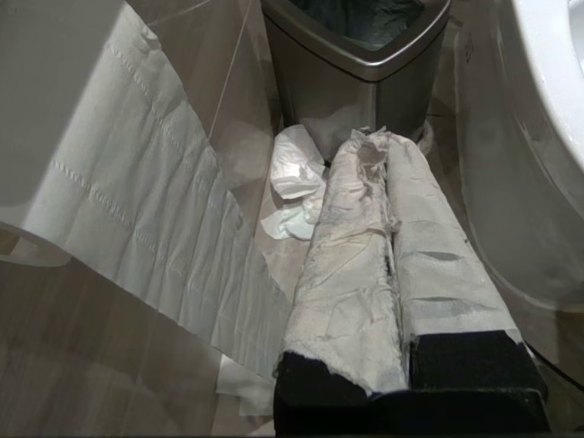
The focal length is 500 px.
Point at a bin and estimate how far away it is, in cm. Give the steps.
Pixel: (356, 11)
Edges: (272, 60), (445, 24)
Apparent span = sqrt((445 - 272)^2 + (60 - 24)^2) = 177 px
Actual span ≈ 24.7 cm
Depth = focal length * actual span / apparent span = 500 * 24.7 / 177 = 69.8 cm
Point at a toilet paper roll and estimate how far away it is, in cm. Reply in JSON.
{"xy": [58, 152], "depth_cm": 17.3}
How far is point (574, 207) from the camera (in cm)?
41.7
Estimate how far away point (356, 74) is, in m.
0.610
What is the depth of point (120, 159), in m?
0.205
